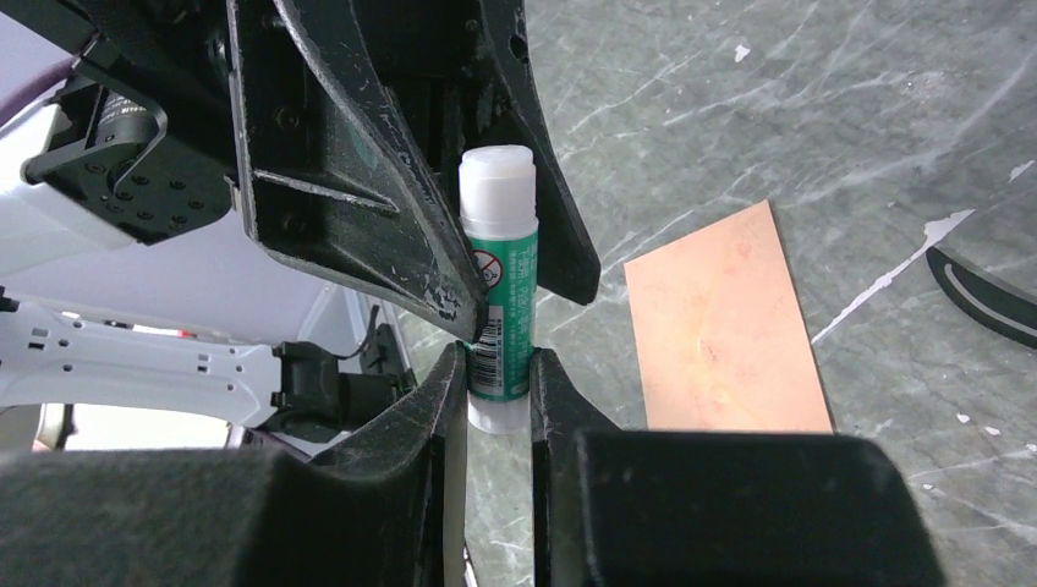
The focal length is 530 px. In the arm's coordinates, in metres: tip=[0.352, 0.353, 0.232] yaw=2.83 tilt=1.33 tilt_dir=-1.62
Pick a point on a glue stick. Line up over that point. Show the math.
Glue stick: at (498, 280)
Spot straight below the gripper: (807, 418)
Error right in the image ~ 0.021 m, after correcting for the viewing angle (in raw pixels, the point is left of the landing spot)
Error up in the image ~ 0.012 m
Image right, in the arm's axes = (cos(yaw), sin(yaw)) = (cos(2.83), sin(2.83)) = (-0.952, 0.307)
Image up, in the arm's axes = (-sin(yaw), cos(yaw)) = (-0.307, -0.952)
Move = error right * image right + error up * image up = 0.021 * (-0.952, 0.307) + 0.012 * (-0.307, -0.952) = (-0.024, -0.005) m
Goal = tip + move = (0.352, 0.353) + (-0.024, -0.005) = (0.328, 0.348) m
Length of the move = sqrt((-0.024)**2 + (-0.005)**2) = 0.025 m
Lined up before the move (within 0.02 m)? 0.025 >= 0.02, so no
